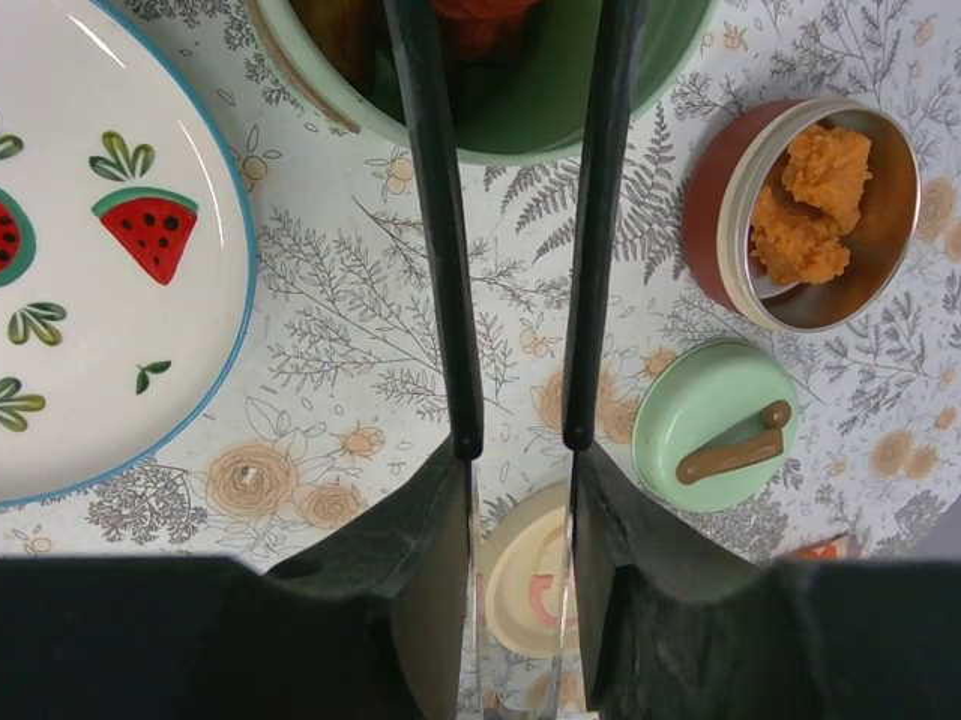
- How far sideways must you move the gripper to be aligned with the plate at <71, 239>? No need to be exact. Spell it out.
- Left: seventeen centimetres
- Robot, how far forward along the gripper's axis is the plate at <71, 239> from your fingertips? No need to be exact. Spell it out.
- Eleven centimetres
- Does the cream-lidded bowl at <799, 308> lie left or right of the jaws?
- Right
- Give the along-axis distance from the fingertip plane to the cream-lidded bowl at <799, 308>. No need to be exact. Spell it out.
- Seventeen centimetres
